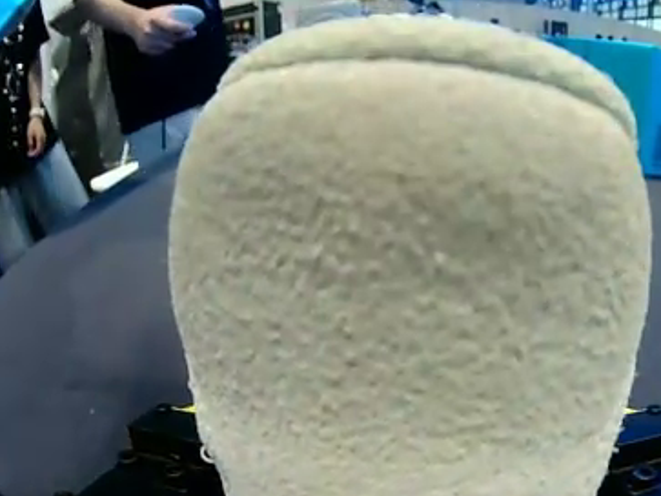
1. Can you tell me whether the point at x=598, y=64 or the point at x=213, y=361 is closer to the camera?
The point at x=213, y=361
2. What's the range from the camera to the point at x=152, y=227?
About 31.7 centimeters
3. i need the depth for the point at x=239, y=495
About 5.5 centimeters
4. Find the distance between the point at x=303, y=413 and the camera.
About 4.8 centimeters
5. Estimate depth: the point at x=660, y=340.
About 12.9 centimeters
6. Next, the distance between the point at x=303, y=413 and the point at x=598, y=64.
About 50.5 centimeters
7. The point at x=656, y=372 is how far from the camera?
About 11.5 centimeters
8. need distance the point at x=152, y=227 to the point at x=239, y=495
About 30.5 centimeters
